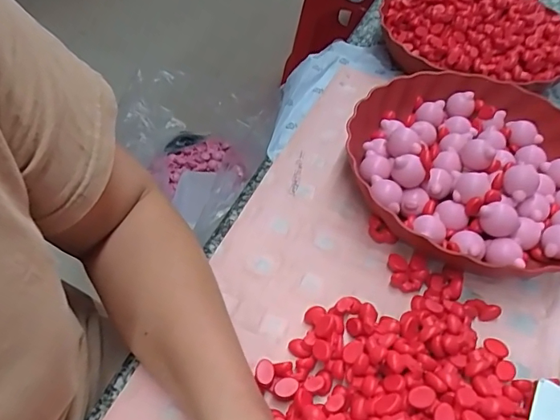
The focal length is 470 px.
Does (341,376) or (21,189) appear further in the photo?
(341,376)

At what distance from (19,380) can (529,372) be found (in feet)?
1.09

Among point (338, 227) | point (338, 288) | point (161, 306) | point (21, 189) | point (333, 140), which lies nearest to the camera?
point (21, 189)

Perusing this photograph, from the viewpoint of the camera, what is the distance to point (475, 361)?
1.076 ft

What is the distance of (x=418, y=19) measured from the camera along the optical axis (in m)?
0.55

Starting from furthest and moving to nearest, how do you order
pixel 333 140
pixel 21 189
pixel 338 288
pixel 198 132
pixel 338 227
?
pixel 198 132
pixel 333 140
pixel 338 227
pixel 338 288
pixel 21 189

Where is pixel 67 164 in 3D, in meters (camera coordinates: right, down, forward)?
(-0.119, -0.026, 0.264)

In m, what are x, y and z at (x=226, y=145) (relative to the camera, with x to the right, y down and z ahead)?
(-0.147, -0.178, 1.298)

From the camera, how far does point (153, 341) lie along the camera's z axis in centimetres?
30.0

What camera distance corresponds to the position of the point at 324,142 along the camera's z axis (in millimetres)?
484

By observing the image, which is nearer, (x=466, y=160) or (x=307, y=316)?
(x=307, y=316)

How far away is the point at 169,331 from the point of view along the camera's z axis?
0.29 metres

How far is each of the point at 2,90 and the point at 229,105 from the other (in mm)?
1106

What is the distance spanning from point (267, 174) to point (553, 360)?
11.10 inches

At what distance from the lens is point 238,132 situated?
4.253 ft

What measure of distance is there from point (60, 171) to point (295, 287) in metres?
0.20

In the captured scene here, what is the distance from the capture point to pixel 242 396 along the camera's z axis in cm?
25.8

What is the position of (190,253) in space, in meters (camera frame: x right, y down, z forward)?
(-0.063, 0.031, 0.330)

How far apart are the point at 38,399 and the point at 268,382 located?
0.480 feet

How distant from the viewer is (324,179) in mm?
456

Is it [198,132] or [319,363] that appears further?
[198,132]

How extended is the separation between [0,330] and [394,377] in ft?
0.76

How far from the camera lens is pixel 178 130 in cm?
141.6
